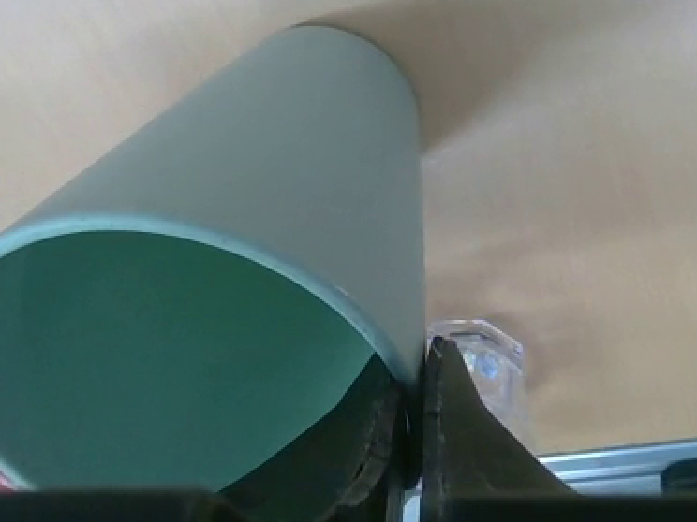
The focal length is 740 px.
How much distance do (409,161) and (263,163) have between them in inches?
2.35

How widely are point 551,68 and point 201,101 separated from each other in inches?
4.20

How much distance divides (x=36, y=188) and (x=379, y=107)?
0.163 m

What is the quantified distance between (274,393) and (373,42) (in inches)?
4.28

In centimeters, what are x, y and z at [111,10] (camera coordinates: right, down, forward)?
(-7.2, -7.7, 23.9)

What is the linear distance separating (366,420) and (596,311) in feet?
0.578

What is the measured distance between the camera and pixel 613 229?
0.235 meters

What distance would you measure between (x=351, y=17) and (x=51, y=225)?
13.3 centimetres

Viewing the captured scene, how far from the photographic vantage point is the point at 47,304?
0.492ft

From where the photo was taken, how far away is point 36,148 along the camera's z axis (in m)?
0.279

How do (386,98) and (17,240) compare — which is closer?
(17,240)

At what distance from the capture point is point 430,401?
0.109 metres

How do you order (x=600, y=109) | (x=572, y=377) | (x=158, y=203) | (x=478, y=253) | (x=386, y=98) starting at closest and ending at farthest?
(x=158, y=203), (x=386, y=98), (x=600, y=109), (x=478, y=253), (x=572, y=377)

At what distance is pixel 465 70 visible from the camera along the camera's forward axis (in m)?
0.218

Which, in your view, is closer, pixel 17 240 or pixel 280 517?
pixel 280 517

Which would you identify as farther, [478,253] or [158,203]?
[478,253]

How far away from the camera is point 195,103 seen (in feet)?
0.512

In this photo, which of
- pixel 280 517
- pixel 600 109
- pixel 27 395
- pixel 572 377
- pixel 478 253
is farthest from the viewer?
pixel 572 377

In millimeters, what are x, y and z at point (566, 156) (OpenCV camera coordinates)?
(68, -33, 225)

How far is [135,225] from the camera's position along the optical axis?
0.109 metres

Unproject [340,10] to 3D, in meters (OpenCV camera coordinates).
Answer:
(-0.002, -0.073, 0.218)

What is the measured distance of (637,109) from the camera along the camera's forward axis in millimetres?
210

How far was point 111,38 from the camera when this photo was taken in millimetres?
245
